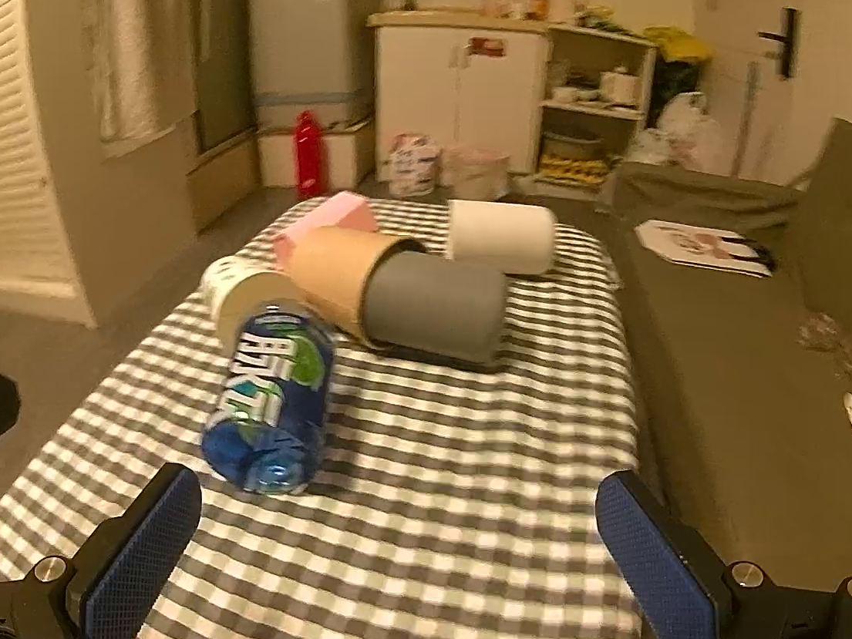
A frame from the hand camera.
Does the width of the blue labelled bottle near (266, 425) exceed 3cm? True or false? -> True
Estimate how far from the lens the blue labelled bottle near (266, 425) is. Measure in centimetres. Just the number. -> 22.3
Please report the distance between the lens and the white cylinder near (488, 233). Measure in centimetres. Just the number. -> 42.5
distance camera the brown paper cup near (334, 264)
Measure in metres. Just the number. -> 0.345
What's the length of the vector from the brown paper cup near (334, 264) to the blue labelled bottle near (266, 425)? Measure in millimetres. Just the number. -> 156
